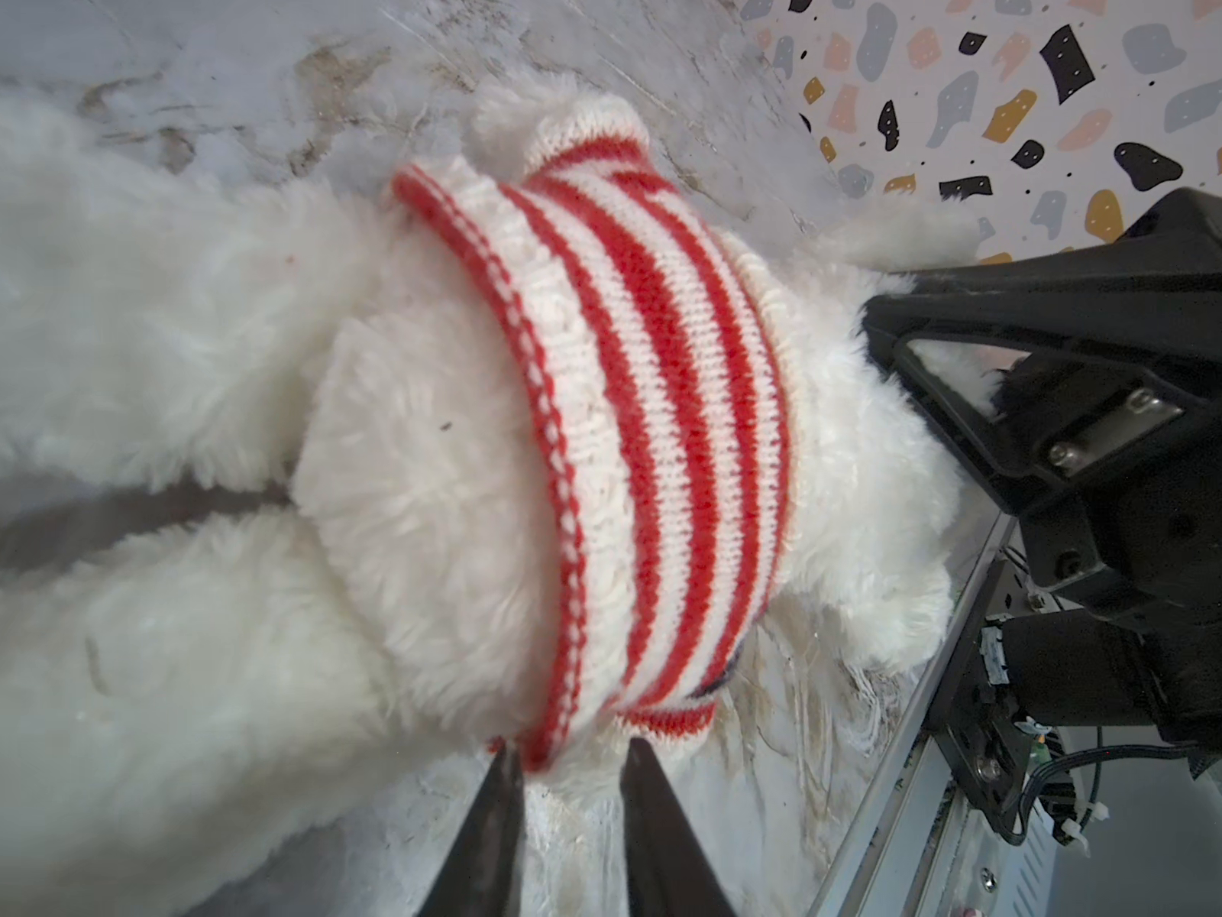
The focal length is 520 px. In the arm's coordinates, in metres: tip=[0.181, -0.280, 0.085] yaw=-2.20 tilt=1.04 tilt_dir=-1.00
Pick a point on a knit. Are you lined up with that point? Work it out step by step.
Knit: pixel (595, 262)
Where the gripper would land if lowered straight down: (434, 775)
Offset right in the picture ≈ -0.018 m (measured parallel to the ground, though from here the point appears right of the landing spot)
Offset up in the picture ≈ 0.075 m
Picture right, in the arm's axes = (cos(yaw), sin(yaw)) = (cos(-2.20), sin(-2.20)) = (-0.589, -0.808)
Picture up, in the arm's axes = (-sin(yaw), cos(yaw)) = (0.808, -0.589)
Move = offset right × picture right + offset up × picture up = -0.018 × (-0.589, -0.808) + 0.075 × (0.808, -0.589) = (0.071, -0.030) m
New position = tip + move = (0.181, -0.280) + (0.071, -0.030) = (0.252, -0.310) m
Distance to move = √(0.071² + (-0.030)²) = 0.077 m
Lined up (within 0.02 m)? 0.077 ≥ 0.02, so no
